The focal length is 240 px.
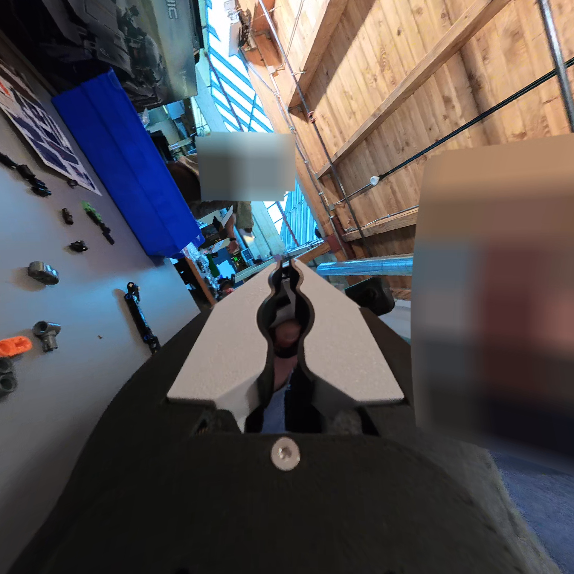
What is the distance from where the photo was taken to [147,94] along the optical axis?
52.7 centimetres

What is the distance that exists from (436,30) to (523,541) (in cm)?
327.0

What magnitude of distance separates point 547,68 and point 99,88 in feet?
8.859

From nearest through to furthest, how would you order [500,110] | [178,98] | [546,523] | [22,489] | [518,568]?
[518,568]
[22,489]
[546,523]
[178,98]
[500,110]

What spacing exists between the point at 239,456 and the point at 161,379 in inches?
1.31

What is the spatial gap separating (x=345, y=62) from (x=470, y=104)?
1738mm

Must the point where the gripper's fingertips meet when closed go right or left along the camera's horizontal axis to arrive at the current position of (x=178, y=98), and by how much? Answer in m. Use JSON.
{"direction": "left", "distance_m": 0.262}

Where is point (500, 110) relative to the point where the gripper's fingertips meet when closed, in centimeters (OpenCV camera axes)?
(172.5, -141.2, 179.6)

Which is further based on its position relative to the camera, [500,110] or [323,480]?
[500,110]

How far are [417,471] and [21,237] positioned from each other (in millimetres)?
231

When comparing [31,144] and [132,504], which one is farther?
[31,144]

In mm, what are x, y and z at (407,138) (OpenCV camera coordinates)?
(1399, -1721, 2793)

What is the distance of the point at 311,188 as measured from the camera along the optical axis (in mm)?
4378

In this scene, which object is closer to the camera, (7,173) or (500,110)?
(7,173)

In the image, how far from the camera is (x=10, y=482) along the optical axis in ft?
0.279

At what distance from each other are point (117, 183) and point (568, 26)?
8.750 feet

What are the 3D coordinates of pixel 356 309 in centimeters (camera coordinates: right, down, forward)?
(2.7, 0.9, 9.4)

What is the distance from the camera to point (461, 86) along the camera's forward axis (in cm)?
212.1

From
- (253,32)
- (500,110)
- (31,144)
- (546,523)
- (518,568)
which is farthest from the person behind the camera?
(253,32)

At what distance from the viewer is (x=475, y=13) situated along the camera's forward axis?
5.304 ft

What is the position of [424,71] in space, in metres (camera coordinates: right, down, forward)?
(1.191, -1.870, 2.088)

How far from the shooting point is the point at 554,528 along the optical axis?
0.544 feet

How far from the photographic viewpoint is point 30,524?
84 mm

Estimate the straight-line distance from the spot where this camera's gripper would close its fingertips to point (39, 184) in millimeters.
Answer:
219

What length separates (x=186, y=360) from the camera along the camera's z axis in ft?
0.242

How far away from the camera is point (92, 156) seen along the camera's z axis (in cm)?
38.7

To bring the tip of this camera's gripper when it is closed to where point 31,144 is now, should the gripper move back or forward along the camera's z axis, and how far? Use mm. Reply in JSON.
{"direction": "forward", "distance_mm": 65}
